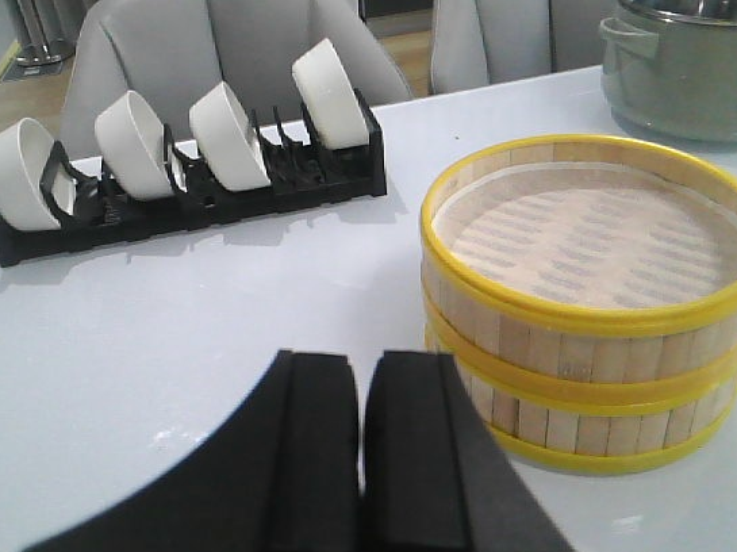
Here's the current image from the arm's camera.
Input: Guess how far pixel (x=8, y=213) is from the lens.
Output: 64.0 centimetres.
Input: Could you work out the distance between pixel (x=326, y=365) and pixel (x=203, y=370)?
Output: 44.2 centimetres.
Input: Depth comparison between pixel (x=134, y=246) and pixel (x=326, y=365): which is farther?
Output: Pixel (x=134, y=246).
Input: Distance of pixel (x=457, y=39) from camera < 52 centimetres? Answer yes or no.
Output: No.
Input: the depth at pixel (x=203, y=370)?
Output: 52.9 centimetres.
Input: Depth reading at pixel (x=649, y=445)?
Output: 41.4 centimetres.
